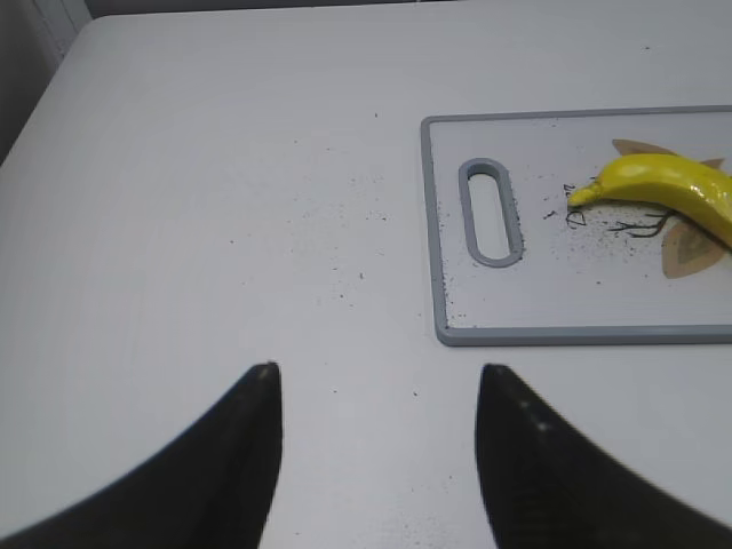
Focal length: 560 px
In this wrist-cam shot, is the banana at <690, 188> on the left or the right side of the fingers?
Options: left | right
right
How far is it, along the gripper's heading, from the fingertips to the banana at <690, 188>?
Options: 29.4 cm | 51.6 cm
29.4 cm
